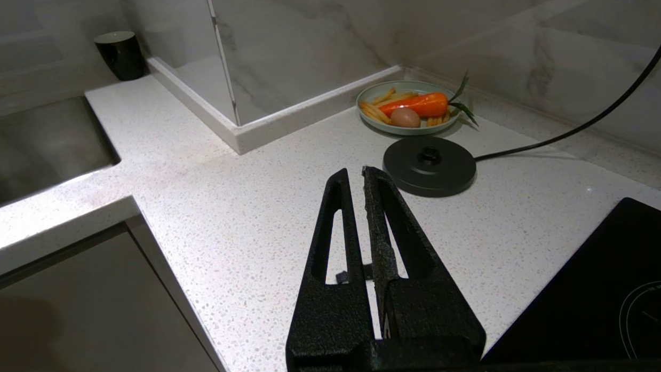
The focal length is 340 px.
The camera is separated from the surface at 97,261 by 56.5 cm.
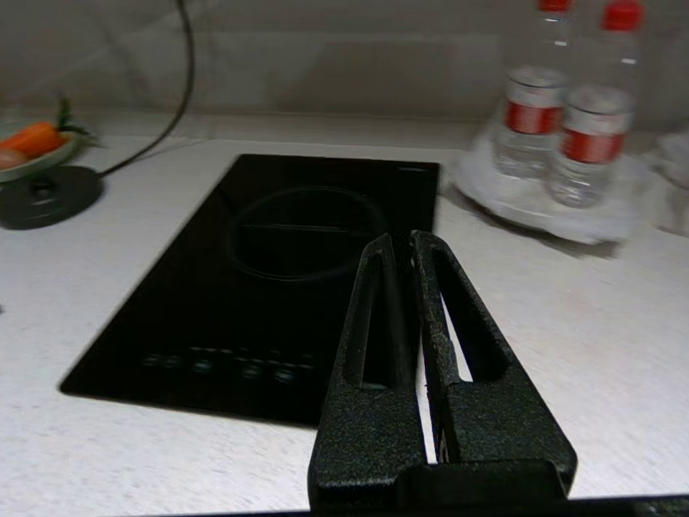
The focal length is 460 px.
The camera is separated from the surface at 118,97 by 79.9 cm.
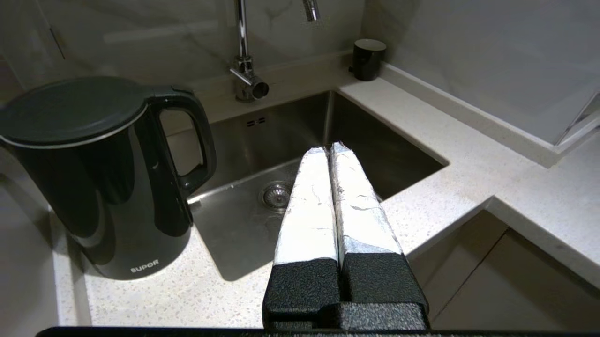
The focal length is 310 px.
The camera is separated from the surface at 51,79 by 59.3 cm.
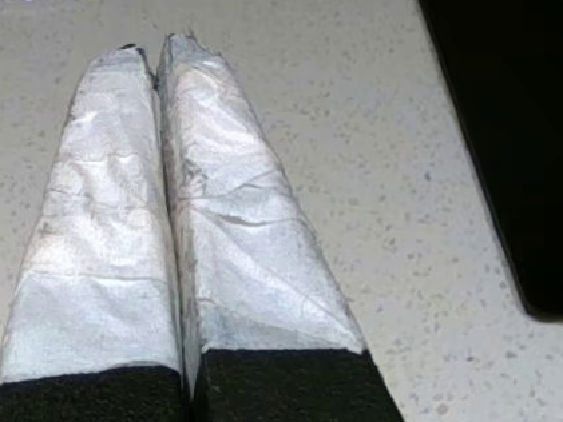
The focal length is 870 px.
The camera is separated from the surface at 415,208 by 43.2 cm.
